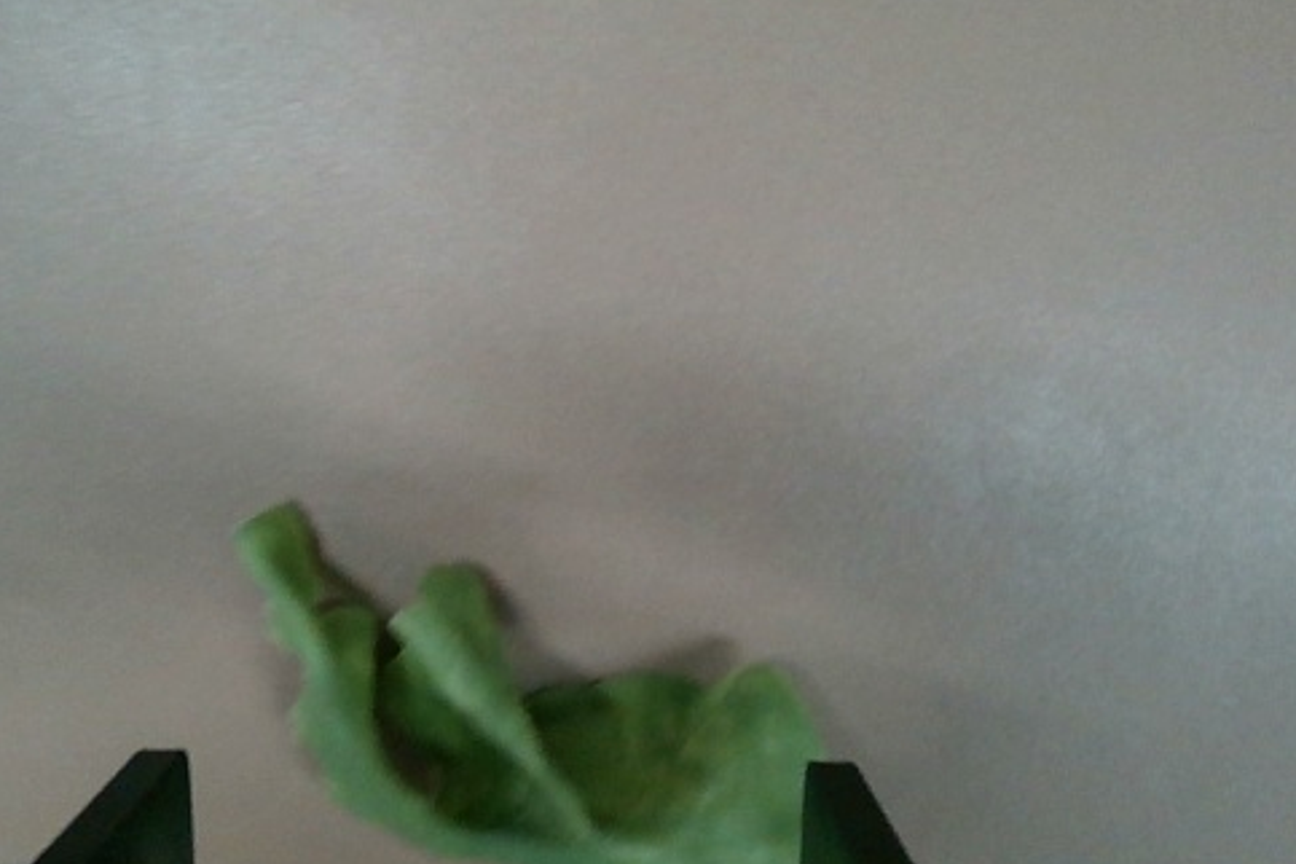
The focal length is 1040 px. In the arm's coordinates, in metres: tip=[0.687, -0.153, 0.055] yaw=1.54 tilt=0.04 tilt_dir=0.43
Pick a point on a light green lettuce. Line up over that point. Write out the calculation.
Light green lettuce: pixel (637, 792)
Where the gripper would land: (504, 749)
Error right in the image ~ 0.024 m
Error up in the image ~ -0.012 m
Image right, in the arm's axes = (cos(yaw), sin(yaw)) = (cos(1.54), sin(1.54)) = (0.031, 1.000)
Image up, in the arm's axes = (-sin(yaw), cos(yaw)) = (-1.000, 0.031)
Move = error right * image right + error up * image up = 0.024 * (0.031, 1.000) + (-0.012) * (-1.000, 0.031) = (0.013, 0.024) m
Target = tip + move = (0.687, -0.153) + (0.013, 0.024) = (0.700, -0.129) m
Length of the move = sqrt(0.013**2 + 0.024**2) = 0.027 m
Already lined up (within 0.02 m)? 0.027 >= 0.02, so no
